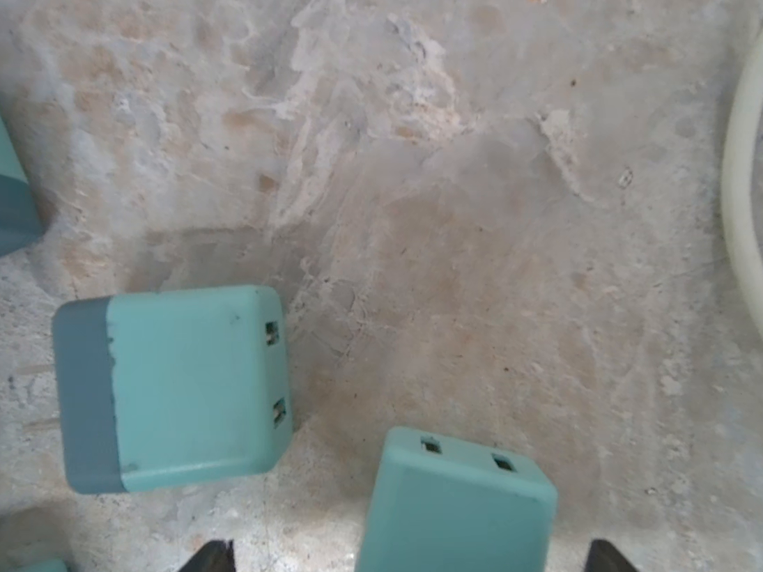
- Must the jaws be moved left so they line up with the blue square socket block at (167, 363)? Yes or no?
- Yes
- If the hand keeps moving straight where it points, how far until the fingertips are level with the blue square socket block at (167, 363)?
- The blue square socket block at (167, 363) lies ahead of the gripper tips, along the gripper axis, by 2.5 cm.
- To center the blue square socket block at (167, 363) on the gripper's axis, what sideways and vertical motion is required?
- The sideways and vertical offset from the gripper's axis to the blue square socket block at (167, 363) is 4.8 cm to the left and 3.0 cm up.
